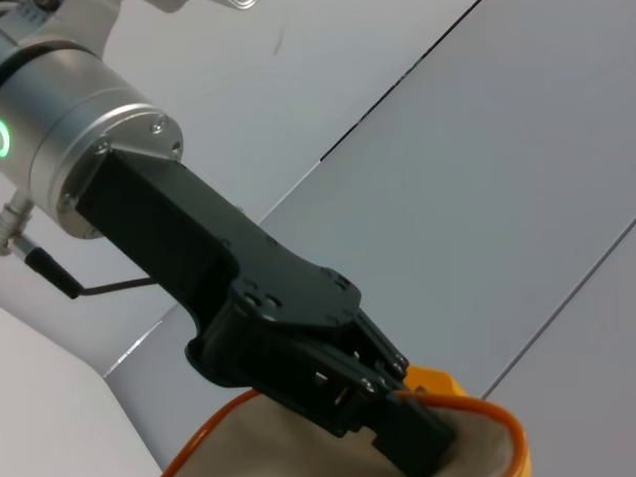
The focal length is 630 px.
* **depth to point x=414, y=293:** 72.4 cm.
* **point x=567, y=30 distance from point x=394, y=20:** 22.5 cm.
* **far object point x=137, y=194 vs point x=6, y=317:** Point x=6, y=317.
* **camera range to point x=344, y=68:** 84.3 cm.
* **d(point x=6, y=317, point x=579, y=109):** 70.9 cm.
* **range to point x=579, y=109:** 75.9 cm.
